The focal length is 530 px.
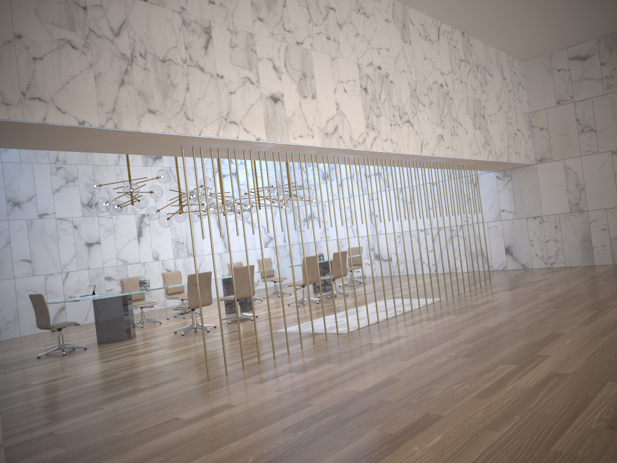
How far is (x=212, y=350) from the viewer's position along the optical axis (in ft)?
23.6

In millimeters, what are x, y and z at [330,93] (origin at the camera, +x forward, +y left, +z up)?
(7081, -291, 1832)

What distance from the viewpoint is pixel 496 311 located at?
7661 mm

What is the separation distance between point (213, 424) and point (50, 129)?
276 cm

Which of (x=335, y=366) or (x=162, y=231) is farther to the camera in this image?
(x=162, y=231)

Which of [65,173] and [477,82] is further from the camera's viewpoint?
[65,173]

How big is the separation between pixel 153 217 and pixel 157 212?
12 centimetres

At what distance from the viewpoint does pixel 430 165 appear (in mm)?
9505

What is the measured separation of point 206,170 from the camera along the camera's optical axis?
15.5 metres

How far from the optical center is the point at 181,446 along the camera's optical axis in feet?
12.2

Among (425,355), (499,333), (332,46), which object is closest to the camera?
(425,355)

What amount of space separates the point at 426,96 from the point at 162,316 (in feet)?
24.2

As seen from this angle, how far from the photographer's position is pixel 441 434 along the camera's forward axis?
3.40 meters

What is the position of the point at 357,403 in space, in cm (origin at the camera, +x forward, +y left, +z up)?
(424, -38, -136)

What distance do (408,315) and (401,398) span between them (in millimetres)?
4056

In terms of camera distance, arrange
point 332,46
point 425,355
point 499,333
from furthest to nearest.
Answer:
point 332,46 → point 499,333 → point 425,355

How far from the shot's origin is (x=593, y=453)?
2896mm

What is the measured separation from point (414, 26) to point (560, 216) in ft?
20.5

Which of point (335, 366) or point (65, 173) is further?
point (65, 173)

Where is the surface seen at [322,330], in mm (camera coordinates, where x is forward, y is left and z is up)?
(7730, -196, -1425)

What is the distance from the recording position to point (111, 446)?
12.8 ft

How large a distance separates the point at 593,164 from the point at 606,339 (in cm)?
797

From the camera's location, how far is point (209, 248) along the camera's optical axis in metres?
15.3
